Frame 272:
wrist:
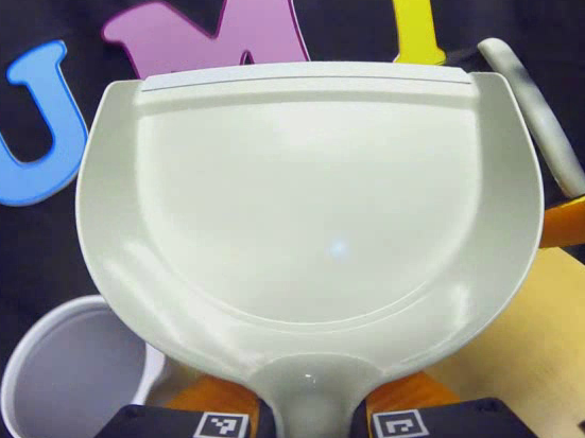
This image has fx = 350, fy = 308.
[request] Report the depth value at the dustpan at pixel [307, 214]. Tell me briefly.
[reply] 132 mm or so.
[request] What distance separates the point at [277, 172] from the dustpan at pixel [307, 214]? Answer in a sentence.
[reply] They're about 22 mm apart.
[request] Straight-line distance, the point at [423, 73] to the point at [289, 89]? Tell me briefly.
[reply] Around 59 mm.
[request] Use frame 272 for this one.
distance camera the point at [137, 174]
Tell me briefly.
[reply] Around 133 mm.
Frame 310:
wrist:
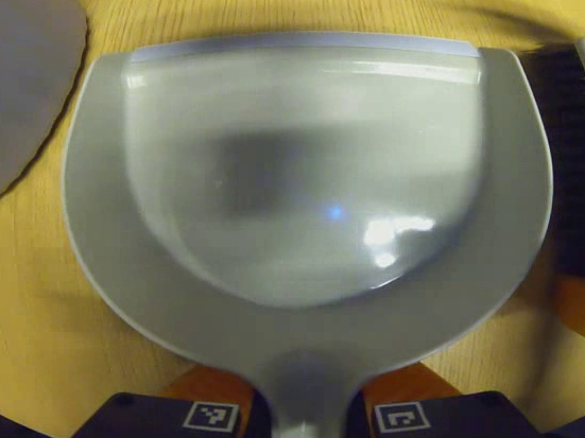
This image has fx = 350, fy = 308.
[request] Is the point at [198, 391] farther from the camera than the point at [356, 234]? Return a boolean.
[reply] false
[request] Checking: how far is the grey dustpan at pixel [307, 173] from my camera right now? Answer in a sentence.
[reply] The depth is 128 mm.
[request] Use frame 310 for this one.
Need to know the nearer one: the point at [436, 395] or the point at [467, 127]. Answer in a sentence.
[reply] The nearer one is the point at [436, 395].
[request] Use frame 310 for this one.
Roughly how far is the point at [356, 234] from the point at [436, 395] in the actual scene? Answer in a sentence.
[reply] That's roughly 73 mm.
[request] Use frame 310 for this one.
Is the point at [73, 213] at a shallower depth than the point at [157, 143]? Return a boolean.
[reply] true
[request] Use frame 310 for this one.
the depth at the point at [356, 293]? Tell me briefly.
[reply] About 129 mm from the camera.
